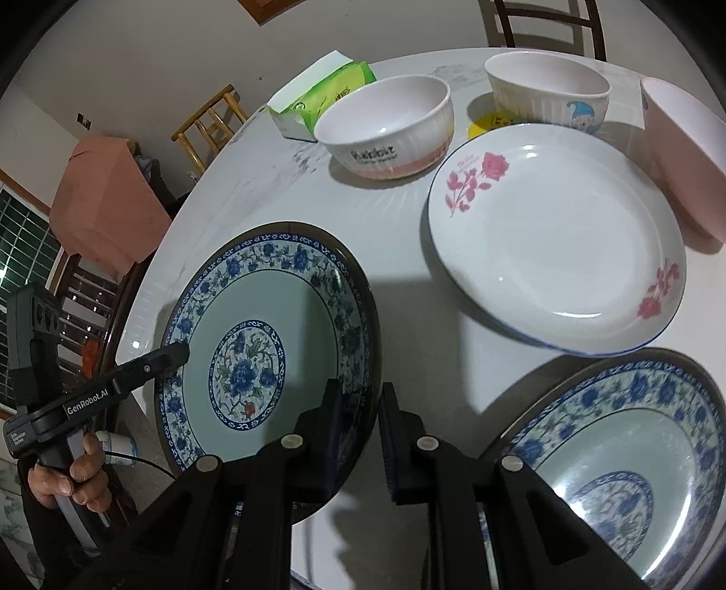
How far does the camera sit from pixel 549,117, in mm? Approximately 128 millimeters.
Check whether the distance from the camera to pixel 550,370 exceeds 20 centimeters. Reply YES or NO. NO
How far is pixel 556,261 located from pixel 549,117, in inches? About 4.5 inches, straight-line.
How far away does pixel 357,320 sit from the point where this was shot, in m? Looks like 0.134 meters.
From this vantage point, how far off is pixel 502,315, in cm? Estimated at 11.5 centimeters.
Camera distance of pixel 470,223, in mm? It's about 162 millimeters away.
